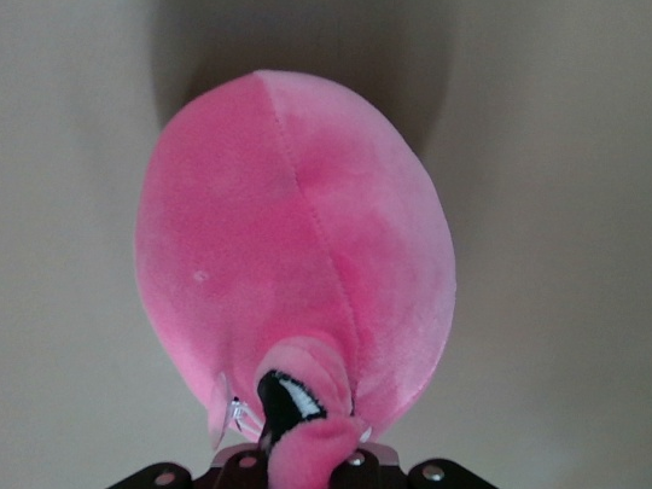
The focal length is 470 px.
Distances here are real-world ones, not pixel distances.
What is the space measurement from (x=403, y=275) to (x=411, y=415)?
0.354m

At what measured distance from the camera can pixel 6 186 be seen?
255 mm

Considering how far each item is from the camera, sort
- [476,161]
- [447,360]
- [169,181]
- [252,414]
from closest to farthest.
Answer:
[252,414], [169,181], [476,161], [447,360]

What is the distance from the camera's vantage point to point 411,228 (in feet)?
0.535

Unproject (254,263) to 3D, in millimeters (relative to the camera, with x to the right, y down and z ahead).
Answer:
(-23, 6, 149)

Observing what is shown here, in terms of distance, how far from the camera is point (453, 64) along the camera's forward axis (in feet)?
0.834

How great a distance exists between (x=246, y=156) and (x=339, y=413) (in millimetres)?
89

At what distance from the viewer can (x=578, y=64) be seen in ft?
0.873

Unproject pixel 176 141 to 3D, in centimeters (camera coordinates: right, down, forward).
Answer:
(-5.4, -3.7, 17.1)

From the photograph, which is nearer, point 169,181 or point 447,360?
point 169,181

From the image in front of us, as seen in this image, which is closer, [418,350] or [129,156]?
[418,350]

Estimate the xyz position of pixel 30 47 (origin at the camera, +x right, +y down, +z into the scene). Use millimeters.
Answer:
(-135, -90, 218)

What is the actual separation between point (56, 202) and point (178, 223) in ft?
0.489

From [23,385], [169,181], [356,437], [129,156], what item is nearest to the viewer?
[356,437]

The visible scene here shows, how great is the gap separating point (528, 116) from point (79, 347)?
1.112ft

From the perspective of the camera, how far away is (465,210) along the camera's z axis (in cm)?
31.7

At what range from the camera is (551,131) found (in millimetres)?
290

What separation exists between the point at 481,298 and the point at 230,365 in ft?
0.910

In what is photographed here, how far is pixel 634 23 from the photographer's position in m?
0.256

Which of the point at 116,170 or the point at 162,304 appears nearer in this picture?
the point at 162,304

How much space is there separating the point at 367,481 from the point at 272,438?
0.104 ft

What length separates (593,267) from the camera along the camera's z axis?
14.77 inches

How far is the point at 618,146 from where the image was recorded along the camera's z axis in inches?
12.04
